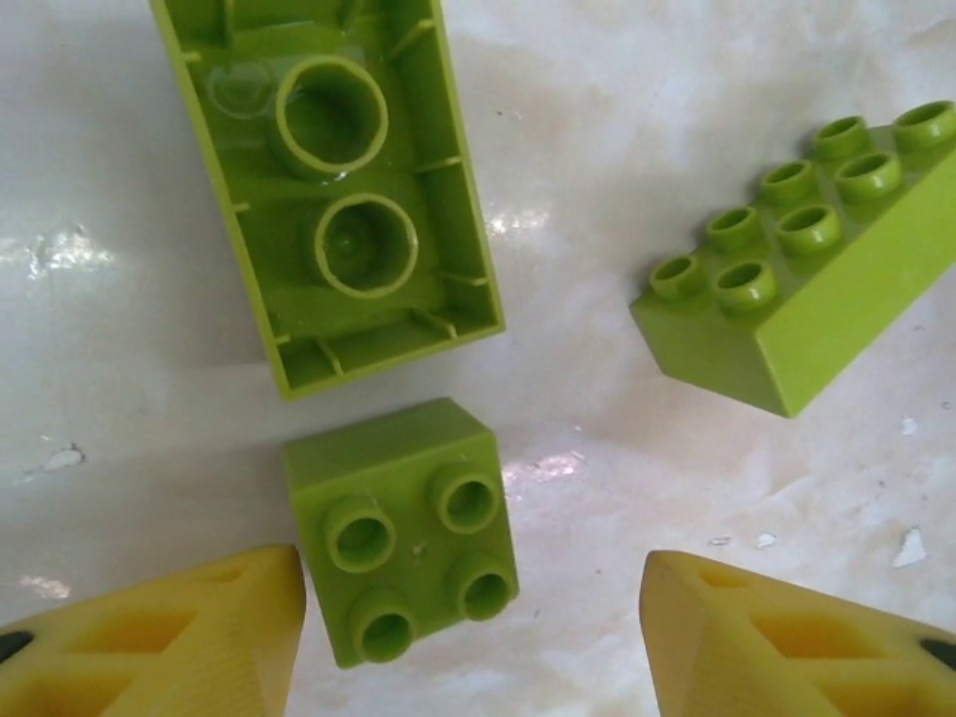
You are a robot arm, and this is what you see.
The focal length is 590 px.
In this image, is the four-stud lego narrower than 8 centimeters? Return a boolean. True
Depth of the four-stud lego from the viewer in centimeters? 8.7 centimeters
